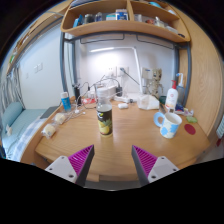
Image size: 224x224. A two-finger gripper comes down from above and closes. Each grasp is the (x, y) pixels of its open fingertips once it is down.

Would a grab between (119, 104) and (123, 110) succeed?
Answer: Yes

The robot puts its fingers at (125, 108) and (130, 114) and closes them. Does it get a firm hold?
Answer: No

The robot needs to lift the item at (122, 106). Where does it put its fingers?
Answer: [[116, 108], [129, 106]]

